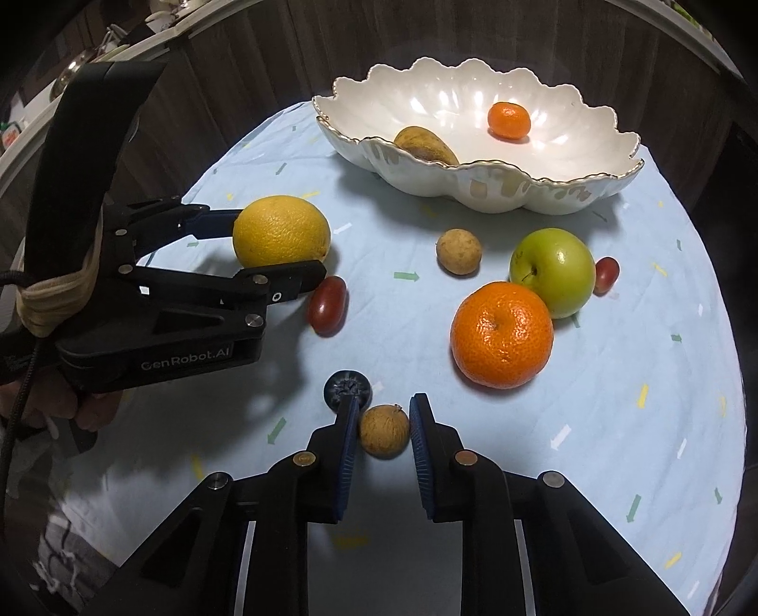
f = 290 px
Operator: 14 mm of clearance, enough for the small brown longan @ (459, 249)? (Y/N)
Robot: N
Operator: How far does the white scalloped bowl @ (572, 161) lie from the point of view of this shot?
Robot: 201 mm
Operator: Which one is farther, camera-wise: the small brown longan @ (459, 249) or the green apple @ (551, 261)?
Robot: The small brown longan
